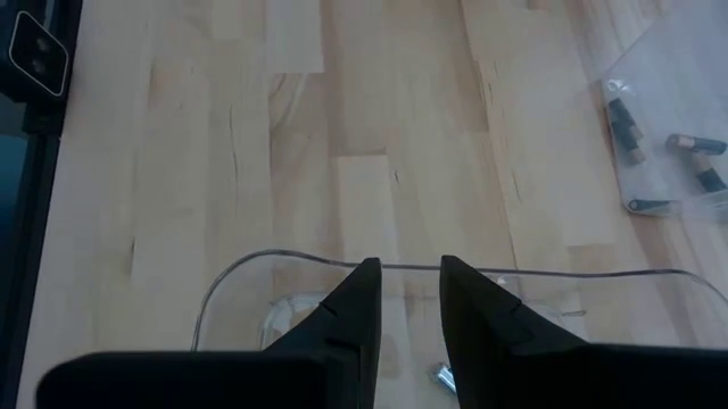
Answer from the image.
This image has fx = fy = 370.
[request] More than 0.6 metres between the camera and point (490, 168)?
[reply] No
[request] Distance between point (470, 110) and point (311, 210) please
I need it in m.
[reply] 0.163 metres
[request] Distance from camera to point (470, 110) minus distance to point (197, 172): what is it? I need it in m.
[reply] 0.050 metres
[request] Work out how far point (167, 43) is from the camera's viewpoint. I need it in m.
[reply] 0.299 metres
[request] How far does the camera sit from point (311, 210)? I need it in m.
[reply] 0.273 metres
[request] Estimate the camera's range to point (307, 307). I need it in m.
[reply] 0.251 metres
